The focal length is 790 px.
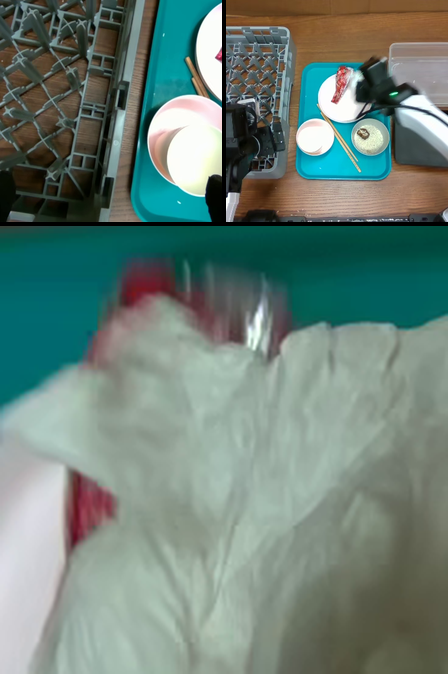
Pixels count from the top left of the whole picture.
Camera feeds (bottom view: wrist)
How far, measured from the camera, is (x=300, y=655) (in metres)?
0.108

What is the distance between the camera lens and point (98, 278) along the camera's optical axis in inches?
10.07

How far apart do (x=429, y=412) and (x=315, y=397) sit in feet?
0.059

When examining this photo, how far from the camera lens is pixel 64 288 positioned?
26.2 centimetres

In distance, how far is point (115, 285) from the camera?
25.4cm

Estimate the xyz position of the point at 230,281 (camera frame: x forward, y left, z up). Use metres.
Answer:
(0.239, -0.003, 0.049)

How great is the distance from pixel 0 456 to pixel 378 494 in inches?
5.79

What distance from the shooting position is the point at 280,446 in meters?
0.123

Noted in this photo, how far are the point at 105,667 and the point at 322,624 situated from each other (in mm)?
38

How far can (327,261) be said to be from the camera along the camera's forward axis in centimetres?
22.9

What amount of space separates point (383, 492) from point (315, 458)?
12mm

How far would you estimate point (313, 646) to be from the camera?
4.28 inches

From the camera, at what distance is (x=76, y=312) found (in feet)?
0.846

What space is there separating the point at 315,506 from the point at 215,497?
18 mm

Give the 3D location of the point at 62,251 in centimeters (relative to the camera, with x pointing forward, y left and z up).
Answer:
(25.3, 4.7, 5.9)

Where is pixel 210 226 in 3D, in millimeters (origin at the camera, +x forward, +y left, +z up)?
(234, 3, 63)

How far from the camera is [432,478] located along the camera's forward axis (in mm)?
113
